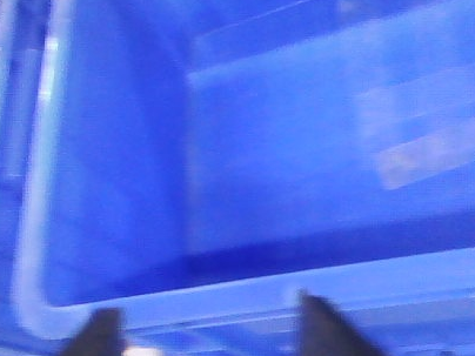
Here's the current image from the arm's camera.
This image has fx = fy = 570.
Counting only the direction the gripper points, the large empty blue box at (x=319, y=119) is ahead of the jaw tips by 33 centimetres.
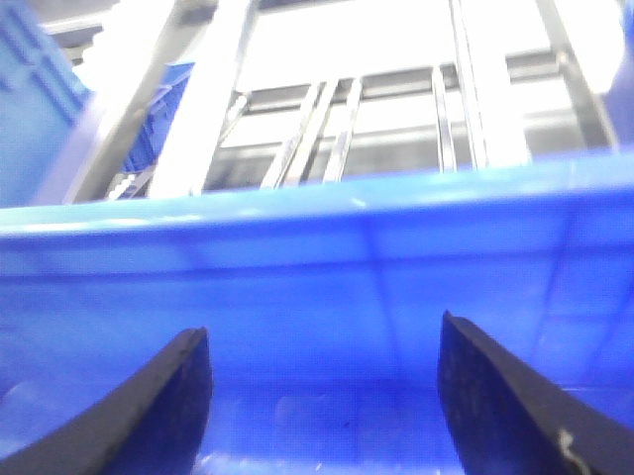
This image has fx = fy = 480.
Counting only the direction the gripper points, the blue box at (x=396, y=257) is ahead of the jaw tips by 6 centimetres.
